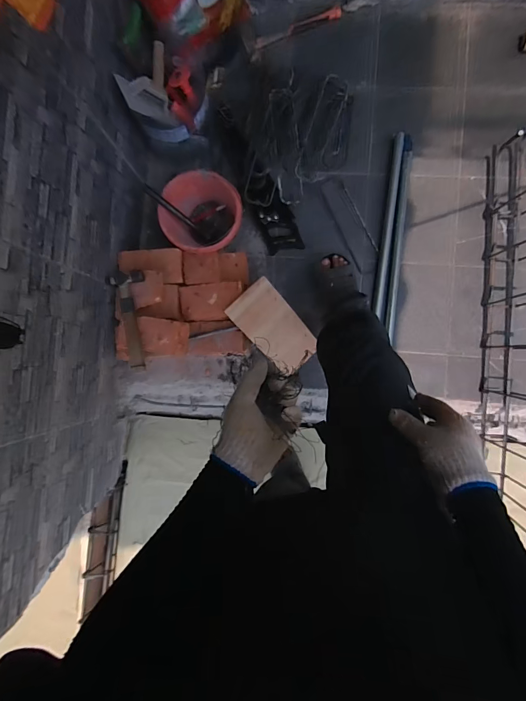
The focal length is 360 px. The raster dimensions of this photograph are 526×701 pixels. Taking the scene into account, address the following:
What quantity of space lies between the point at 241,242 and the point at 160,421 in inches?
29.46

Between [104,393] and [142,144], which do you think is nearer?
[104,393]

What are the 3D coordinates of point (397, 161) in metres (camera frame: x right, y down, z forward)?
(0.460, -0.646, 1.234)

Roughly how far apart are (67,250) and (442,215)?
3.833 feet

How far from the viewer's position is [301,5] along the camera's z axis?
4.271 ft

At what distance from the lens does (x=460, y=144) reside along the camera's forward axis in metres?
1.25

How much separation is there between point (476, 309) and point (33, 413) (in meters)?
1.34

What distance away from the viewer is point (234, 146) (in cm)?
131.1

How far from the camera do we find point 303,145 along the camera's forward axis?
1.24 m

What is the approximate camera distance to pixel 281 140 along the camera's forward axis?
1.24 meters

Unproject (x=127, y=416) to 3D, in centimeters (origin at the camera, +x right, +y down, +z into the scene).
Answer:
(-53.6, 26.2, 143.3)

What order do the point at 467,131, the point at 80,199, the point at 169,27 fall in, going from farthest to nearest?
1. the point at 467,131
2. the point at 169,27
3. the point at 80,199

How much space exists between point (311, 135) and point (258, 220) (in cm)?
33.9

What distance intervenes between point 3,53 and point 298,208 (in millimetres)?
853

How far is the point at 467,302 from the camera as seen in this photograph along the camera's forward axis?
1.23 metres

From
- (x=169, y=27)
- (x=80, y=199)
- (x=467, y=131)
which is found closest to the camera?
(x=80, y=199)

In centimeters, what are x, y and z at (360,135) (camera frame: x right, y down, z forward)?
(34.4, -76.3, 128.0)

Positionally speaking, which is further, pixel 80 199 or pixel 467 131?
pixel 467 131

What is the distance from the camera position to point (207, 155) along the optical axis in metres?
1.34

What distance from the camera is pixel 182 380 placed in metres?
1.26

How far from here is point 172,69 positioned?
45.91 inches

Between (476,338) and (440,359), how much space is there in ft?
0.45
